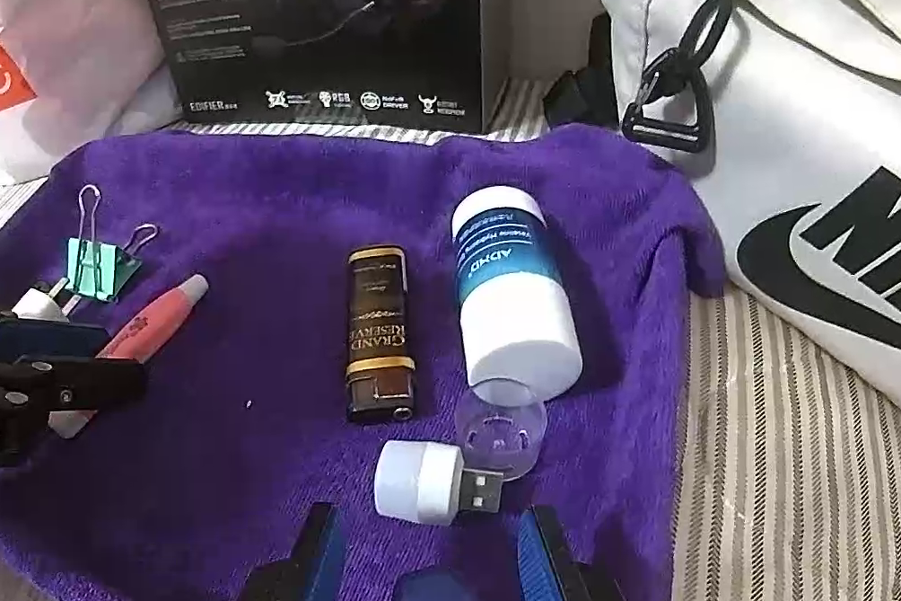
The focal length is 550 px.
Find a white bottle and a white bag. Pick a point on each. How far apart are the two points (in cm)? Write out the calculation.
White bottle: at (517, 324), depth ≈ 15.8 cm
White bag: at (63, 24), depth ≈ 22.7 cm
Gap in the image plane ≈ 31.8 cm
Depth gap = 22.7 − 15.8 = 6.9 cm
Total distance = √(gap in the image plane² + depth gap²) = √(31.8² + 6.9²) = 32.5 cm
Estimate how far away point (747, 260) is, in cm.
18.5
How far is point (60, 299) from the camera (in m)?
0.232
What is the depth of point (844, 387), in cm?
18.1
